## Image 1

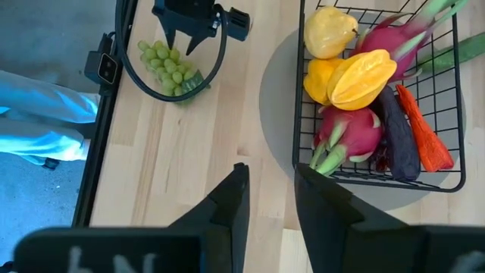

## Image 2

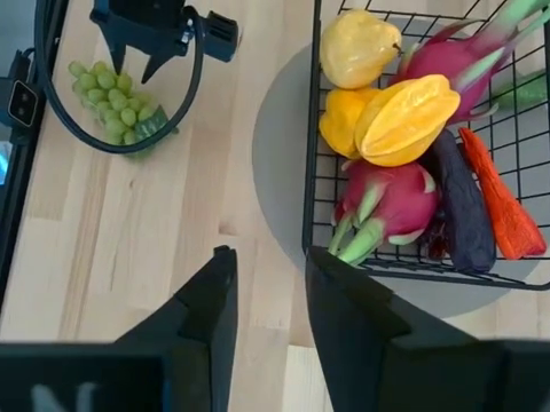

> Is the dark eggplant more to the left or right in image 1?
right
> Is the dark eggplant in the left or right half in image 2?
right
